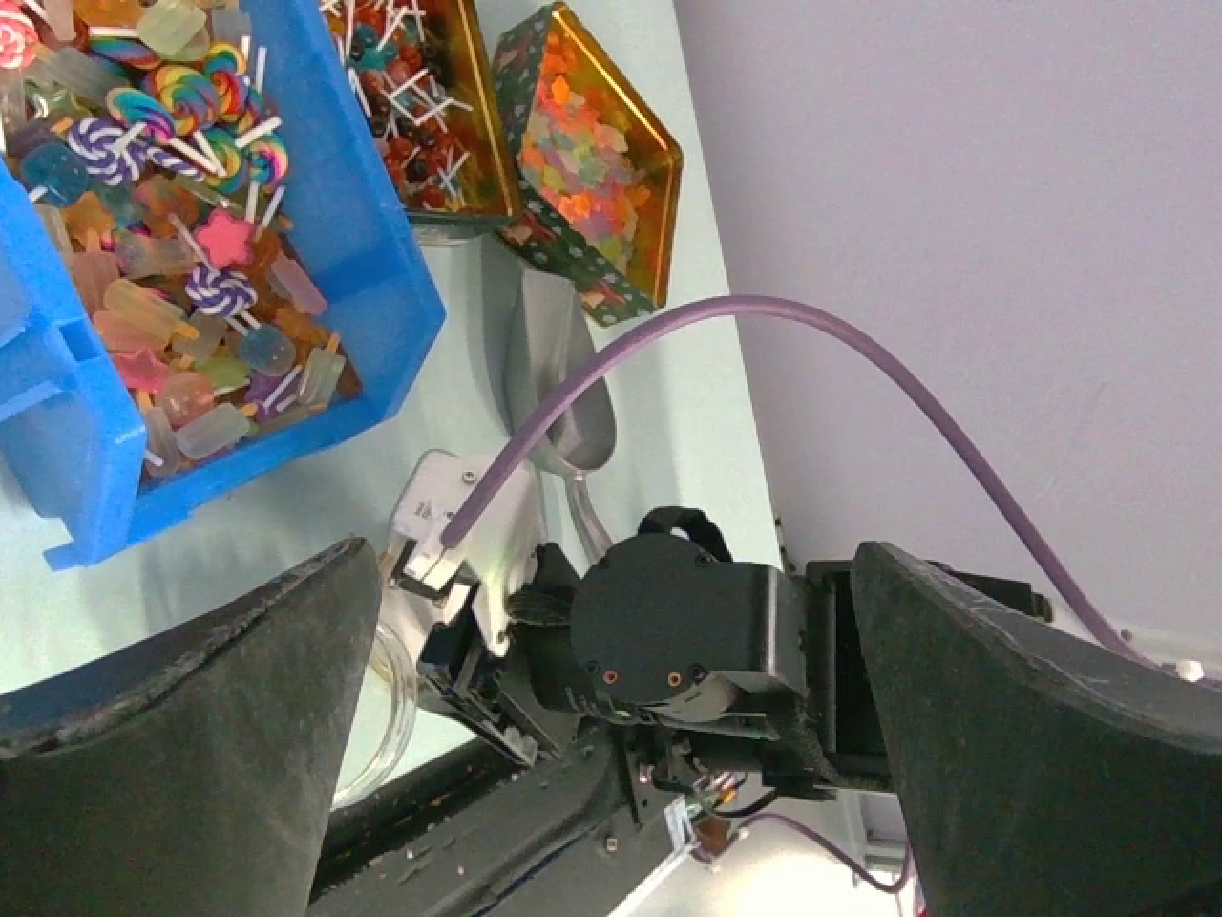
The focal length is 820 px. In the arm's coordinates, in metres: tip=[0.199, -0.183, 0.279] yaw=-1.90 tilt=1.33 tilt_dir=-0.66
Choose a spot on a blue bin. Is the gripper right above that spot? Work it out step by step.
Blue bin: at (29, 386)
Spot straight below the gripper: (35, 630)
Offset right in the image ≈ -0.040 m
Offset up in the image ≈ 0.069 m
Image right, in the arm's axes = (cos(yaw), sin(yaw)) = (cos(-1.90), sin(-1.90)) = (-0.323, -0.946)
Image up, in the arm's axes = (-sin(yaw), cos(yaw)) = (0.946, -0.323)
Move = offset right × image right + offset up × image up = -0.040 × (-0.323, -0.946) + 0.069 × (0.946, -0.323) = (0.078, 0.016) m
Goal = tip + move = (0.199, -0.183) + (0.078, 0.016) = (0.277, -0.167) m
Distance to move = √(0.078² + 0.016²) = 0.080 m
Lined up (within 0.02 m)? 0.080 ≥ 0.02, so no
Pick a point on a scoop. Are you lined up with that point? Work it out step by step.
Scoop: at (552, 342)
Spot straight below the gripper: (35, 630)
Offset right in the image ≈ 0.266 m
Offset up in the image ≈ 0.208 m
Image right, in the arm's axes = (cos(yaw), sin(yaw)) = (cos(-1.90), sin(-1.90)) = (-0.323, -0.946)
Image up, in the arm's axes = (-sin(yaw), cos(yaw)) = (0.946, -0.323)
Move = offset right × image right + offset up × image up = 0.266 × (-0.323, -0.946) + 0.208 × (0.946, -0.323) = (0.111, -0.319) m
Goal = tip + move = (0.199, -0.183) + (0.111, -0.319) = (0.310, -0.502) m
Distance to move = √(0.111² + (-0.319)²) = 0.338 m
Lined up (within 0.02 m)? 0.338 ≥ 0.02, so no
